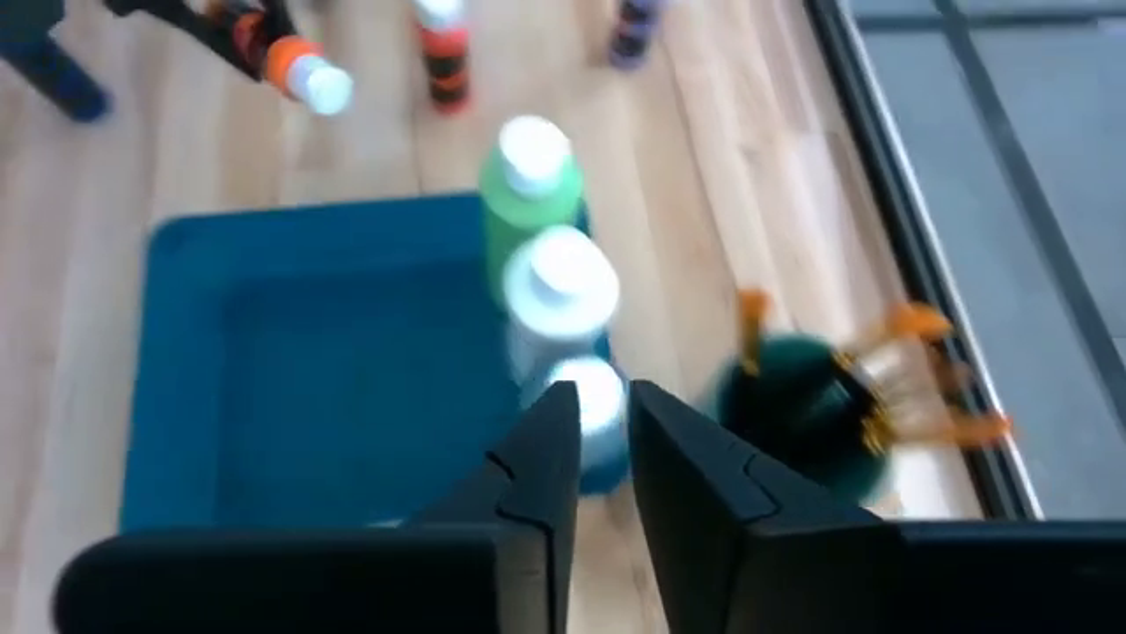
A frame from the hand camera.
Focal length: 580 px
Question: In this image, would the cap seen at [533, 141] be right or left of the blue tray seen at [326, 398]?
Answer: right

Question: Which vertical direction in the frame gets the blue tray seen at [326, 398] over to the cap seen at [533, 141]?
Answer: up

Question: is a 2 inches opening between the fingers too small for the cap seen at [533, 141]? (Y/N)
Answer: N

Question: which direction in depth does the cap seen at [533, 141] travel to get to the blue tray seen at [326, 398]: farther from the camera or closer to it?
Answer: farther

